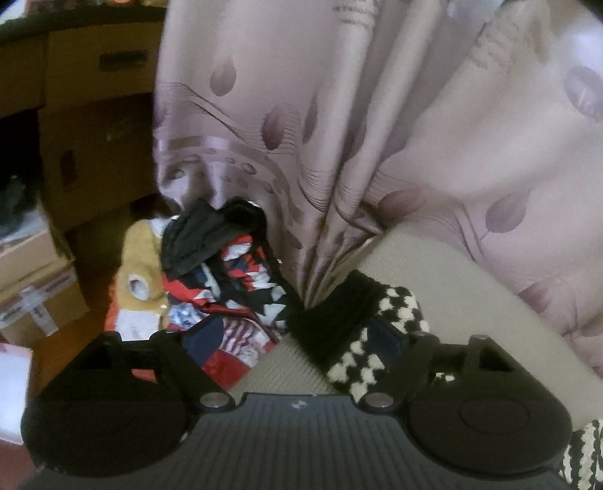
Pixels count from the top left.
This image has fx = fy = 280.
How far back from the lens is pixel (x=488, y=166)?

11.4 inches, roughly.

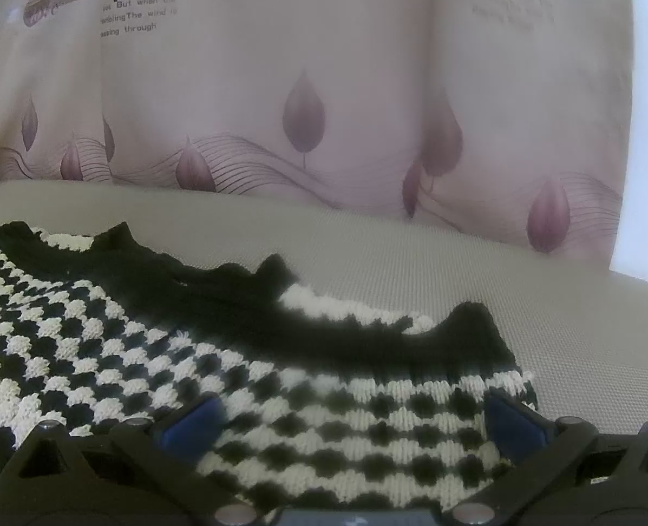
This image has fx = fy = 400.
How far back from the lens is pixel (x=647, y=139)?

12.9 inches, roughly.

